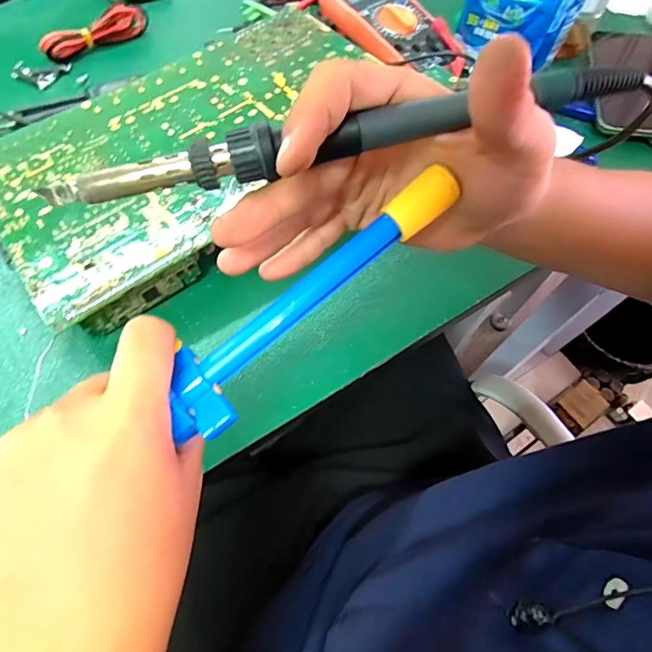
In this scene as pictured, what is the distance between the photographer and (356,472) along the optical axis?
18.77 inches

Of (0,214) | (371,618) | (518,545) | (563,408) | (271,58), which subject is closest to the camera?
(518,545)

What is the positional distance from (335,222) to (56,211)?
0.234 meters

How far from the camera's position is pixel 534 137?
0.160 metres

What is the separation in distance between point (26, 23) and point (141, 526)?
0.605m

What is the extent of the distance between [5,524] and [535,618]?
208 millimetres

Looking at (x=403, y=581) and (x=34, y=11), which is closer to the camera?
(x=403, y=581)

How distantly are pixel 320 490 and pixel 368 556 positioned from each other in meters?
0.119

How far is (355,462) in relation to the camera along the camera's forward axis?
0.484m

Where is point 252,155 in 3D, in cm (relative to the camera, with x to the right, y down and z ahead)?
(-2.7, -6.3, 16.7)

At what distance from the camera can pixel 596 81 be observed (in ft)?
0.583

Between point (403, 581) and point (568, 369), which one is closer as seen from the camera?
point (403, 581)

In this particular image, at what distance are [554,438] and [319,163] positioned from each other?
1.429ft

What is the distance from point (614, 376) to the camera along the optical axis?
38.08 inches

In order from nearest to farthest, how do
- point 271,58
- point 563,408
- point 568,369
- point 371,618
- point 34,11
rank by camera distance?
point 371,618 < point 271,58 < point 34,11 < point 563,408 < point 568,369

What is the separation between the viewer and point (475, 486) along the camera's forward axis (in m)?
0.334

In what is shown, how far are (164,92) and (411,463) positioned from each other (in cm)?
43.1

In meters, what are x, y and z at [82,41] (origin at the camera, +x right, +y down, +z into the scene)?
(-0.254, -0.297, 0.468)

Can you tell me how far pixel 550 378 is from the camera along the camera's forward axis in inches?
38.62

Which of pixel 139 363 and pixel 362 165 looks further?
pixel 362 165

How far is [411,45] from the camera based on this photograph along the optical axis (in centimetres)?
46.5

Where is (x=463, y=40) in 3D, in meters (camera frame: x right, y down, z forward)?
(0.145, -0.299, 0.473)

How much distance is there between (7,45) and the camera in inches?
18.98
